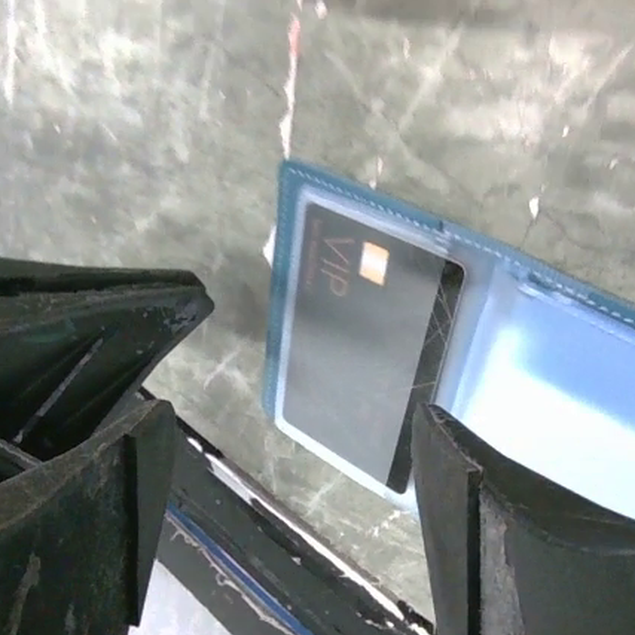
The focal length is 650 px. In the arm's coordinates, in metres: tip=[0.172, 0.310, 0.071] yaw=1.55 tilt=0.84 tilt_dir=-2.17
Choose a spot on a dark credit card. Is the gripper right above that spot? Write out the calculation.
Dark credit card: pixel (378, 289)
Spot straight below the gripper: (424, 346)
Error right in the picture ≈ -0.017 m
Error up in the picture ≈ 0.014 m
Picture right, in the arm's axes = (cos(yaw), sin(yaw)) = (cos(1.55), sin(1.55)) = (0.021, 1.000)
Picture up, in the arm's axes = (-sin(yaw), cos(yaw)) = (-1.000, 0.021)
Move = error right · picture right + error up · picture up = -0.017 · (0.021, 1.000) + 0.014 · (-1.000, 0.021) = (-0.014, -0.017) m
Target = tip + move = (0.172, 0.310) + (-0.014, -0.017) = (0.158, 0.293) m
Distance to move = √((-0.014)² + (-0.017)²) = 0.022 m
Lined up (within 0.02 m)? 0.022 ≥ 0.02, so no
